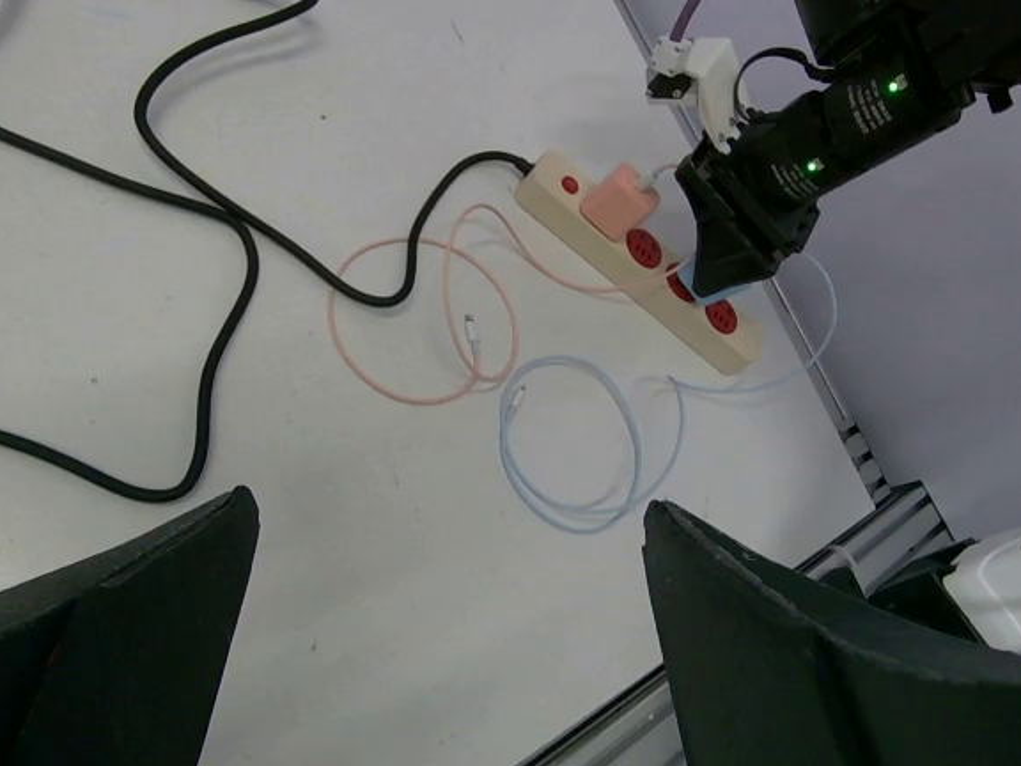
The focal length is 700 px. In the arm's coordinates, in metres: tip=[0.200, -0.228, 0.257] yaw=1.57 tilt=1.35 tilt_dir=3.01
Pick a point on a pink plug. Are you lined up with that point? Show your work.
Pink plug: pixel (617, 204)
Where the gripper would land if it went straight down: (217, 644)
Offset right in the image ≈ 0.223 m
Offset up in the image ≈ 0.329 m
Image right, in the arm's axes = (cos(yaw), sin(yaw)) = (cos(1.57), sin(1.57)) = (0.001, 1.000)
Image up, in the arm's axes = (-sin(yaw), cos(yaw)) = (-1.000, 0.001)
Move = offset right * image right + offset up * image up = 0.223 * (0.001, 1.000) + 0.329 * (-1.000, 0.001) = (-0.329, 0.223) m
Target = tip + move = (0.200, -0.228) + (-0.329, 0.223) = (-0.129, -0.005) m
Distance to move = sqrt((-0.329)^2 + 0.223^2) = 0.397 m
Lined up (within 0.02 m)? 0.397 >= 0.02, so no
